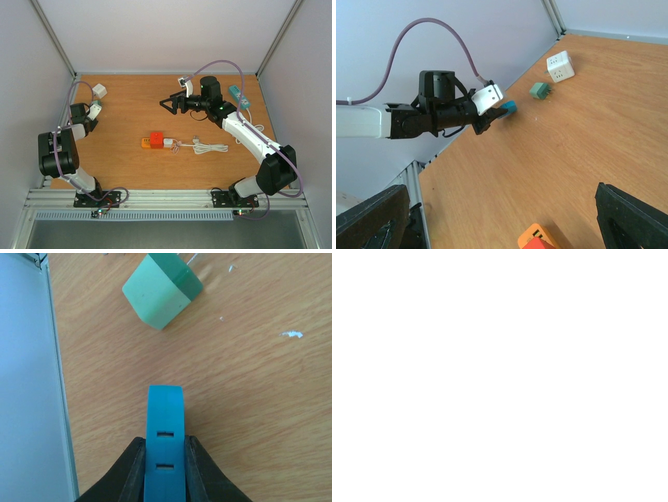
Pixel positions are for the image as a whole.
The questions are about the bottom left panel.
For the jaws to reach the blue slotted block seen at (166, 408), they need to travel 0 mm to the right, 20 mm up and 3 mm forward.
